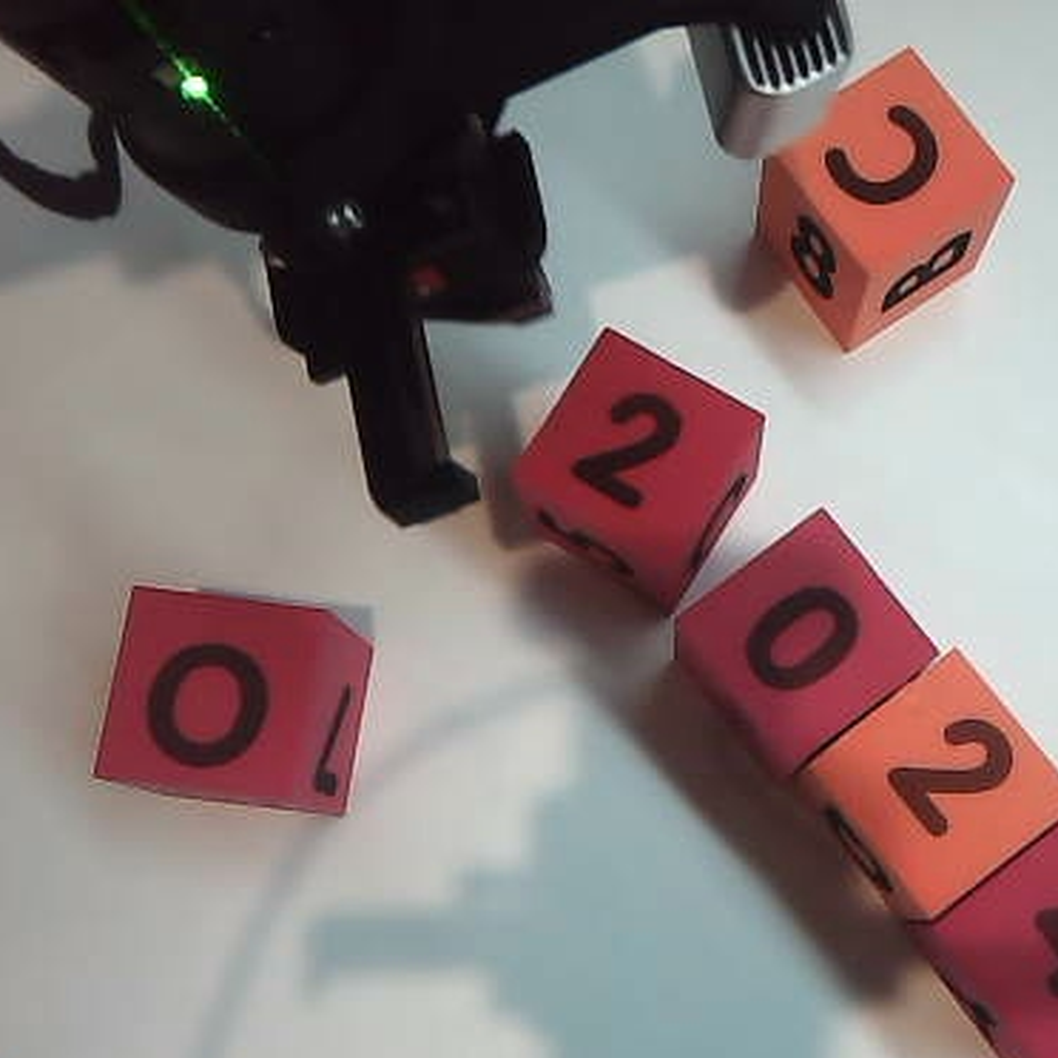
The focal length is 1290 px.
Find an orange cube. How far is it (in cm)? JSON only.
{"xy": [883, 206], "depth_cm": 35.8}
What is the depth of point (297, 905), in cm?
36.9
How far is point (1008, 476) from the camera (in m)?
0.399
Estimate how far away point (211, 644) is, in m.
0.331
